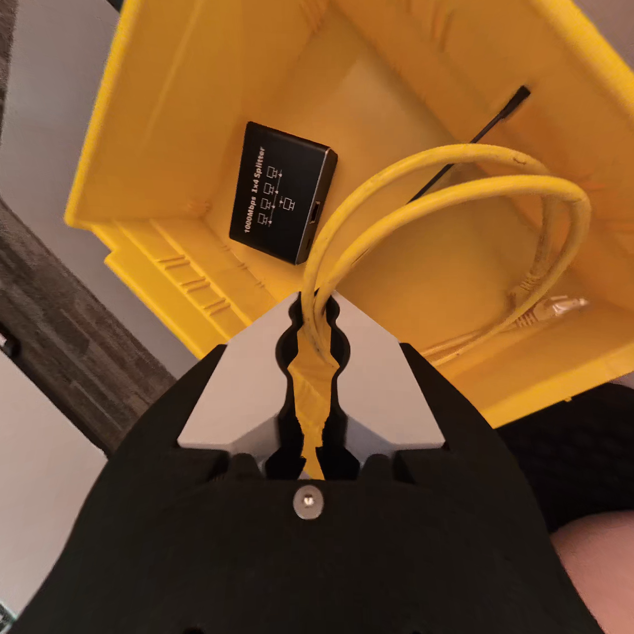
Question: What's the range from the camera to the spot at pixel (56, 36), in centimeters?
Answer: 24 centimeters

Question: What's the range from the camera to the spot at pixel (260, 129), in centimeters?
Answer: 18 centimeters

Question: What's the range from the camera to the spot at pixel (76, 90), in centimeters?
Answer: 25 centimeters

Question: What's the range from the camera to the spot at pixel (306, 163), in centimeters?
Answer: 18 centimeters

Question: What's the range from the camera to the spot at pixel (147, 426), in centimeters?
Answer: 7 centimeters

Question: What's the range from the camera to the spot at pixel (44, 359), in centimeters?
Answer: 190 centimeters

